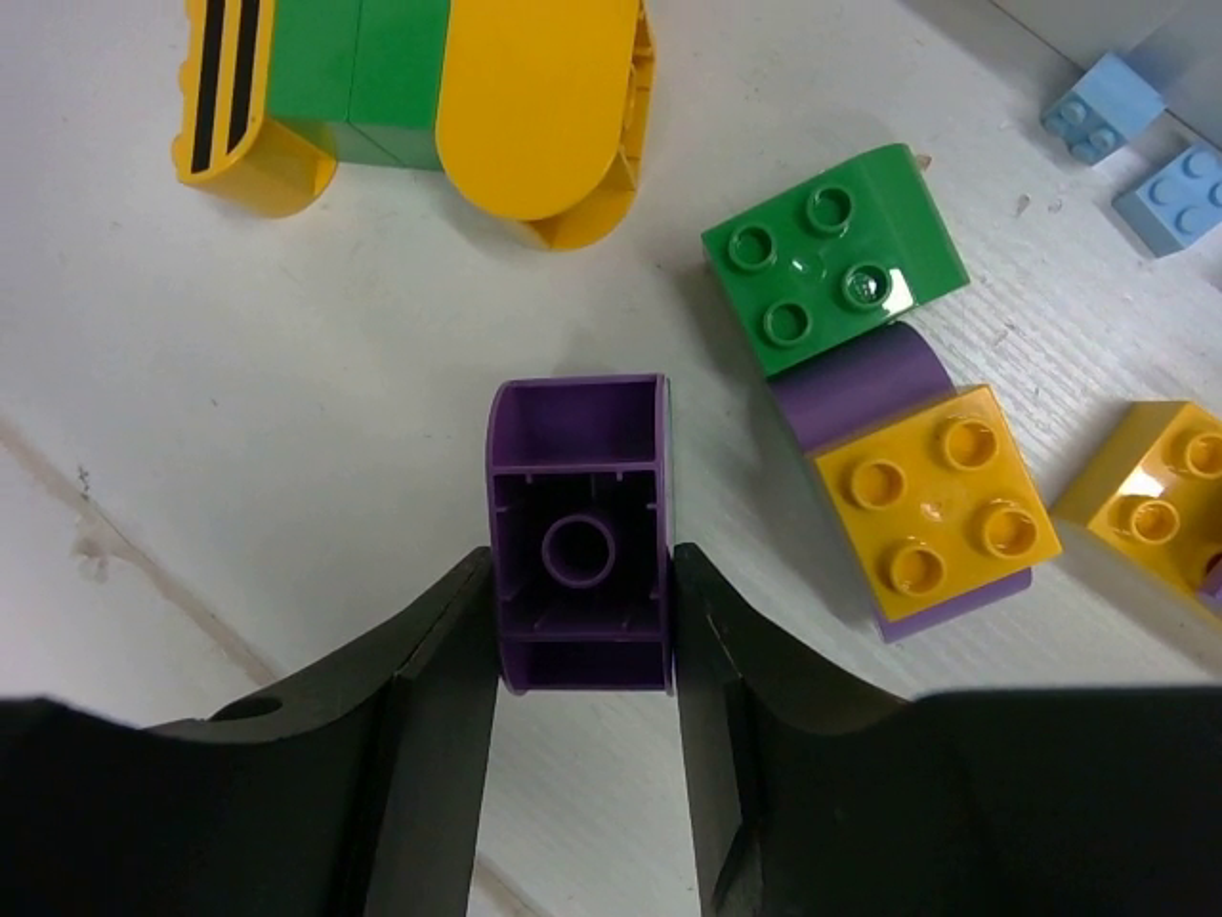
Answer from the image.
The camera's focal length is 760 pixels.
[request] Which half of the photo should I crop off to keep the green brick near (850, 249), right or left?
A. right
B. left
[reply] B. left
[request] In the camera image, which one lacks the other on its right side: the purple lego near (575, 444) or the green brick near (850, 249)?
A. the purple lego
B. the green brick
[reply] B. the green brick
